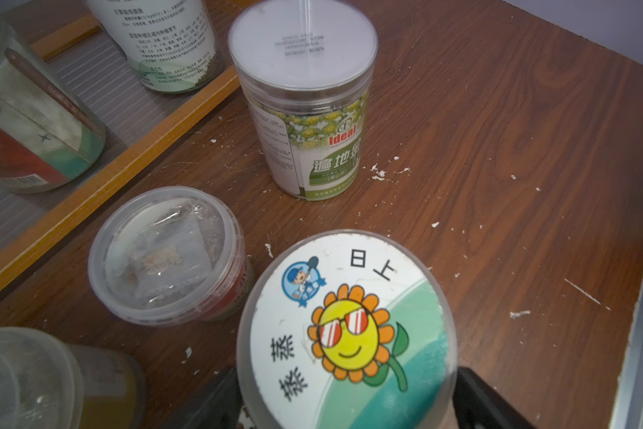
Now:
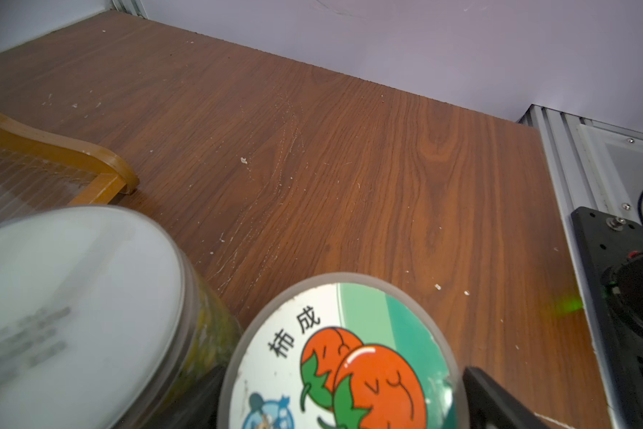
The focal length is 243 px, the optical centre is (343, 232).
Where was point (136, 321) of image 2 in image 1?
[357, 50]
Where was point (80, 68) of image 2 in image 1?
out of view
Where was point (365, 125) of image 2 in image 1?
[486, 40]
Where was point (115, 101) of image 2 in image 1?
out of view
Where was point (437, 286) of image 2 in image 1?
[513, 176]
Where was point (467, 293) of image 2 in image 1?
[538, 189]
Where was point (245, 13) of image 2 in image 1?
out of view
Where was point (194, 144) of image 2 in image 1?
hidden
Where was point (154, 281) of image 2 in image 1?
[364, 37]
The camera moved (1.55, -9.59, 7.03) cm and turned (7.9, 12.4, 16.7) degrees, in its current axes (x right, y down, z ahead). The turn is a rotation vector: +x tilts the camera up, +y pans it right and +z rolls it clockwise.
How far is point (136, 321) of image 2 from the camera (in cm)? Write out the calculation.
Same point in image 1: (357, 50)
Lens distortion: small, but non-square pixels can throw off triangulation
Depth by eye ~ 7.4 cm
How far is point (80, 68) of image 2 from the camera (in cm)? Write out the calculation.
Same point in image 1: out of view, so can't triangulate
Depth by eye ~ 31.2 cm
